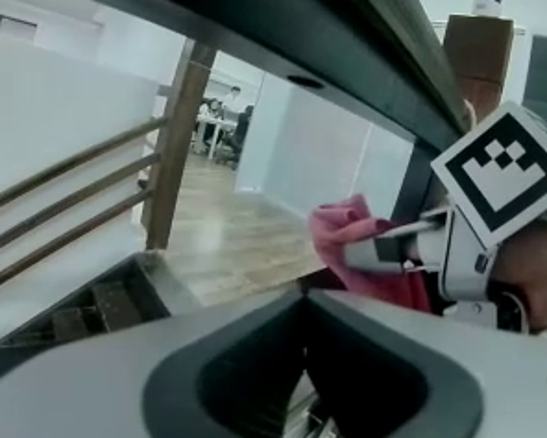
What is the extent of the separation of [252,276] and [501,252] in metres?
1.545

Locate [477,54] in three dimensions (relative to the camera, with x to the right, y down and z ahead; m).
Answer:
(0.399, -0.307, 0.393)

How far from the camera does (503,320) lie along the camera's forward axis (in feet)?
0.465

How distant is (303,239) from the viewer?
2.412 meters

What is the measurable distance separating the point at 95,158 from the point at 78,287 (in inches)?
27.15

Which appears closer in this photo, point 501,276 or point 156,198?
point 501,276

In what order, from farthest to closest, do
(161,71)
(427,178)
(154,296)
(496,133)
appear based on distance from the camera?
1. (161,71)
2. (154,296)
3. (427,178)
4. (496,133)

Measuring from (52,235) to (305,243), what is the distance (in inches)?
68.85

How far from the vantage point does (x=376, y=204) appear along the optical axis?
97.11 inches

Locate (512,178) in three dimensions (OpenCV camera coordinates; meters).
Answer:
(0.123, -0.016, 0.113)

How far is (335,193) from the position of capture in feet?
8.996

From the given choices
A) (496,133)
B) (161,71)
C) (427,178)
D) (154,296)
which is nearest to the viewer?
(496,133)

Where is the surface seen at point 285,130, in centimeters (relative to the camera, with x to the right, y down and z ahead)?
(13.0, -102.7, 310.8)

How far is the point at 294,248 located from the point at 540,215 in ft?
6.792

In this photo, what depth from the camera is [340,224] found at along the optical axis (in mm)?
243

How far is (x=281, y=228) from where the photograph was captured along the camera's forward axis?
2497 millimetres

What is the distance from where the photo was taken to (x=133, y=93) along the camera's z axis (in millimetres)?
1217

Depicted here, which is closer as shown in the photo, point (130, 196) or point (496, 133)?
point (496, 133)

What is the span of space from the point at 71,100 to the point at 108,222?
24.82 inches

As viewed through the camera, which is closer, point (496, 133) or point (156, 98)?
point (496, 133)

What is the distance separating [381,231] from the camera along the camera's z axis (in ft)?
0.691

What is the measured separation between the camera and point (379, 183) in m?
2.419

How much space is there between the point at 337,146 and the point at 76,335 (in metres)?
2.520
